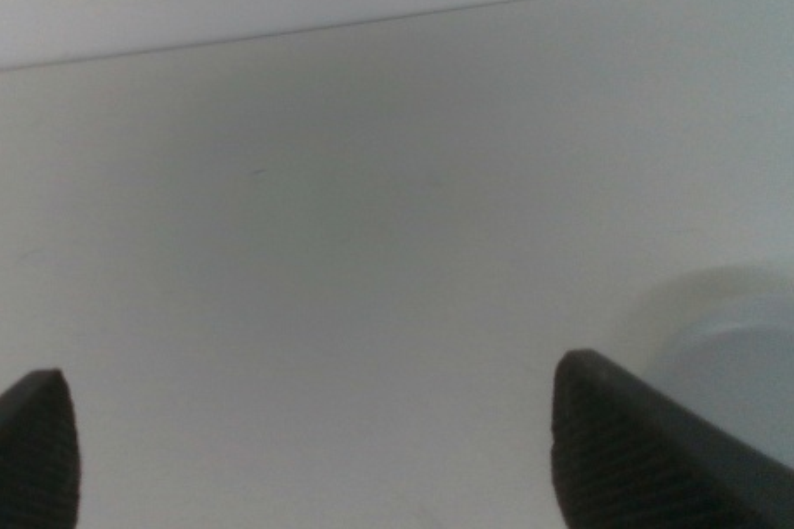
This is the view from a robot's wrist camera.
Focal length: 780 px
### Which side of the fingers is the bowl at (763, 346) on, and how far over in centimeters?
right by 27.0 centimeters

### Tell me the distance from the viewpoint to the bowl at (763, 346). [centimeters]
45.9 centimeters

